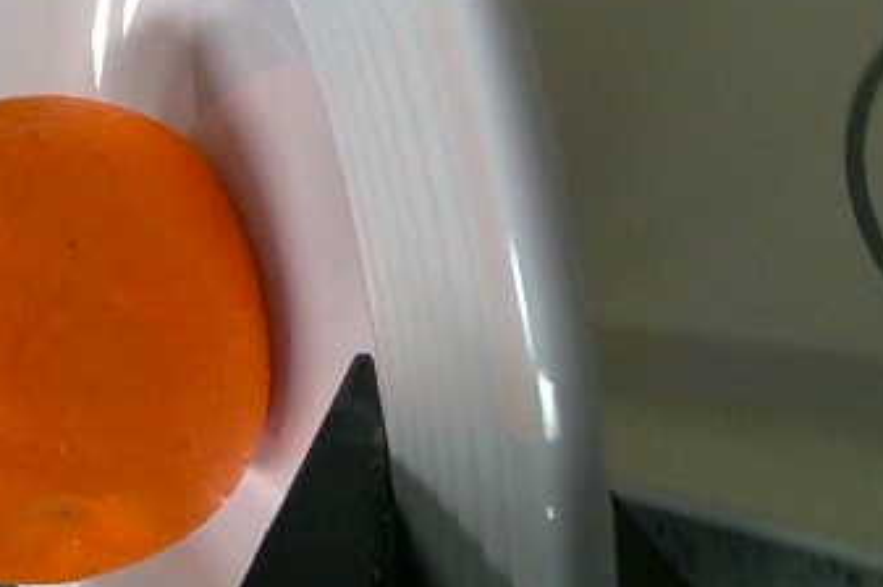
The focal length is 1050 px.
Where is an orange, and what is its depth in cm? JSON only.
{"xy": [53, 339], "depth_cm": 13.3}
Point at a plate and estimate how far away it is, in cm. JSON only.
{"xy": [368, 79], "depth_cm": 6.9}
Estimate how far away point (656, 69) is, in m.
0.14
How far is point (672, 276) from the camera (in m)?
0.14
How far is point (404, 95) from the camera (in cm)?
6.5
